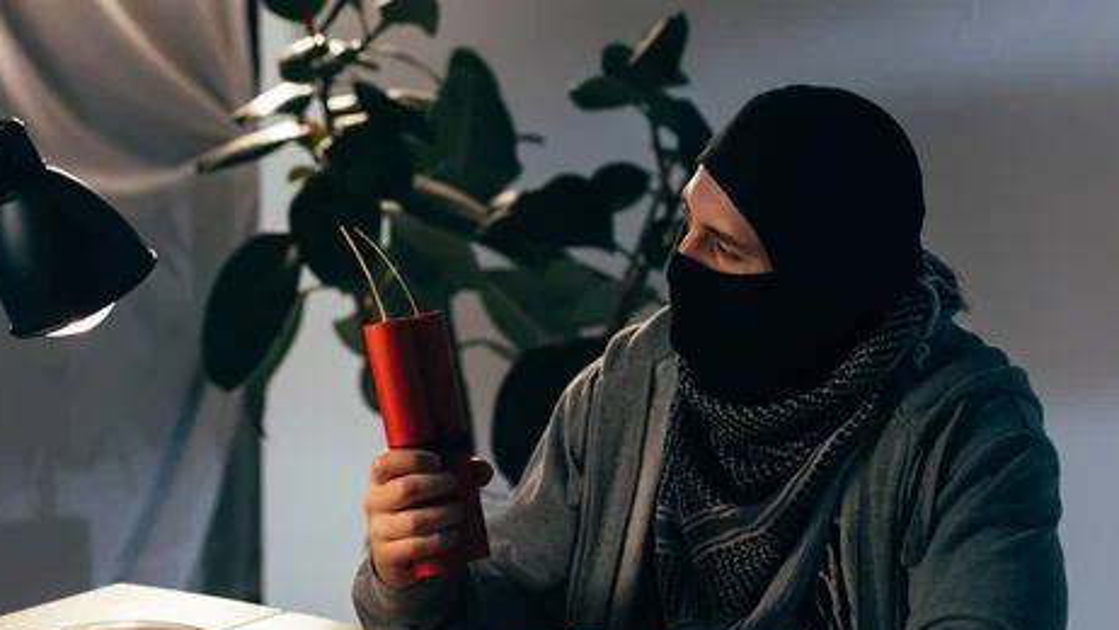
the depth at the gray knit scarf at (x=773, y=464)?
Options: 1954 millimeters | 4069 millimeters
1954 millimeters
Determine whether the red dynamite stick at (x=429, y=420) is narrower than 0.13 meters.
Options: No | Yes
Yes
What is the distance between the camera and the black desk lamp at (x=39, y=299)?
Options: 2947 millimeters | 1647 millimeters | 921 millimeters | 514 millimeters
1647 millimeters
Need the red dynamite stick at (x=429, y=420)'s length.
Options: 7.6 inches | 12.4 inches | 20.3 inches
7.6 inches
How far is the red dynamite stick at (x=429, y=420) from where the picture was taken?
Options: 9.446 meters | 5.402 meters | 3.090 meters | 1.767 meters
1.767 meters
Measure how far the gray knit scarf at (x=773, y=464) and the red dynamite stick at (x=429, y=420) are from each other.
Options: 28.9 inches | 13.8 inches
13.8 inches
